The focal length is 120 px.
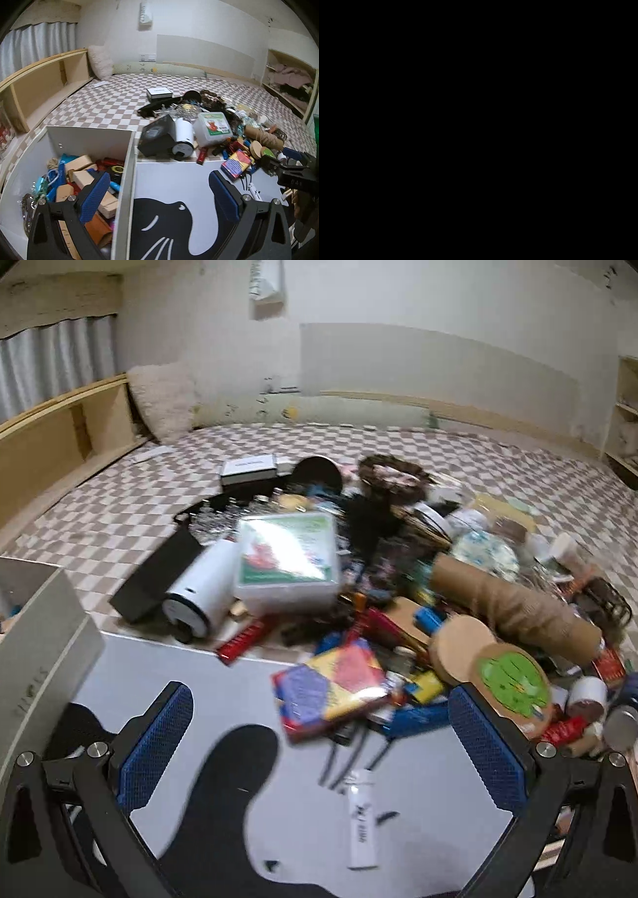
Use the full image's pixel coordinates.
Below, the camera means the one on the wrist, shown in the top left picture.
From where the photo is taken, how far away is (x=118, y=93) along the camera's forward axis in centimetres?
66.9

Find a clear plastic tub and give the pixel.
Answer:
(213, 127)

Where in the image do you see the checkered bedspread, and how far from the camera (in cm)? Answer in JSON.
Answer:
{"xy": [96, 103], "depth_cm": 56.3}

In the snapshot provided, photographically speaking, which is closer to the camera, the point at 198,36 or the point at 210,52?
the point at 198,36

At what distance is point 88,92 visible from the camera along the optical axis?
66.1 cm

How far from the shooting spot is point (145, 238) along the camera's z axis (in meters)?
0.175

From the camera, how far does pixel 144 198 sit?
0.813 ft

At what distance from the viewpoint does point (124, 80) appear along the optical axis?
0.869m

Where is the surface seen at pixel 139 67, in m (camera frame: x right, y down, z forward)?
(-0.172, -0.641, 0.989)

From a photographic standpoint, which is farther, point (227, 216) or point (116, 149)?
point (116, 149)

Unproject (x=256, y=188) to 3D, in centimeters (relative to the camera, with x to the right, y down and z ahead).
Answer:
(28.1, 14.7, 24.5)

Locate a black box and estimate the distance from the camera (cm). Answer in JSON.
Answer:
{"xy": [158, 135], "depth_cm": 30.7}

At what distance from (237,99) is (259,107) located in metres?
0.201

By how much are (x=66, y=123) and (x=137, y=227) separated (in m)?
0.487

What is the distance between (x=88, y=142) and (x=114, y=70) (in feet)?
3.219

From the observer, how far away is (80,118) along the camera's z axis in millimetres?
456

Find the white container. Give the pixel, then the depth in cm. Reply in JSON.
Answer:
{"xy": [128, 152], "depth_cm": 19.7}

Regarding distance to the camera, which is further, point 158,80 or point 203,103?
point 158,80

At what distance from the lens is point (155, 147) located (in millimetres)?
319

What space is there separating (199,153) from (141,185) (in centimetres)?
19.5

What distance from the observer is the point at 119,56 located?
3.307 ft

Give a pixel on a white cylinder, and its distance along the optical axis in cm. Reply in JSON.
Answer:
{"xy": [183, 138], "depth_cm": 32.2}

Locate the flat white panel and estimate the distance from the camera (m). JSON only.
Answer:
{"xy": [180, 180], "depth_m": 0.288}
